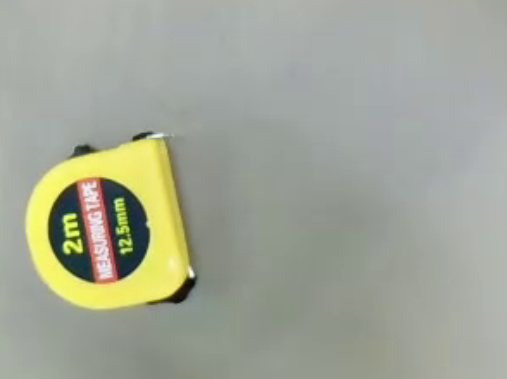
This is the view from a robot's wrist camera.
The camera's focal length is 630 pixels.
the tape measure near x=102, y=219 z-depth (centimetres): 23
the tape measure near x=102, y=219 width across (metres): 0.06
